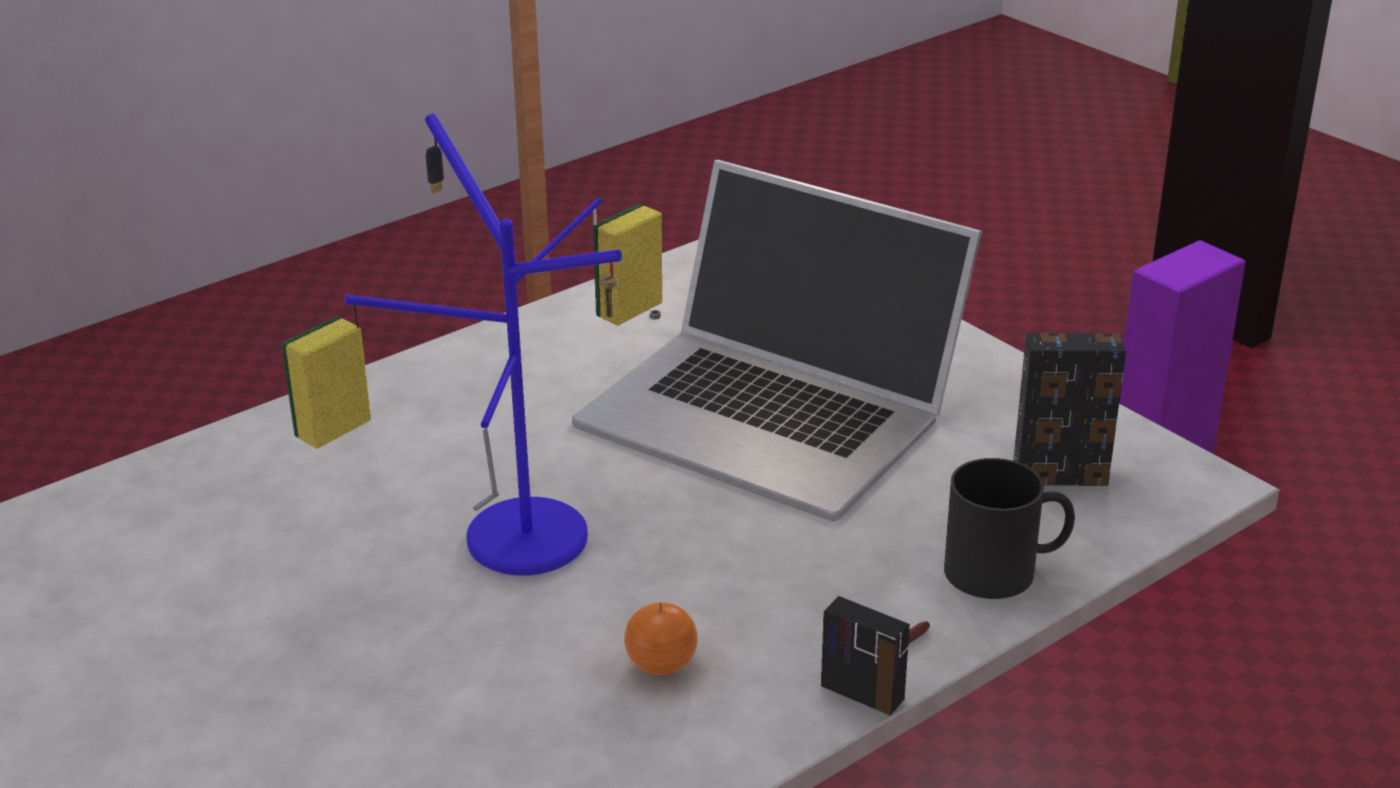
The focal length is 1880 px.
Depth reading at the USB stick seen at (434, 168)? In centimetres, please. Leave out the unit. 187
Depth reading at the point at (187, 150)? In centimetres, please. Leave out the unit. 412
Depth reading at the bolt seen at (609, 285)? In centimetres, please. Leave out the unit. 172
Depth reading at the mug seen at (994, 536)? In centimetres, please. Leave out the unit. 183
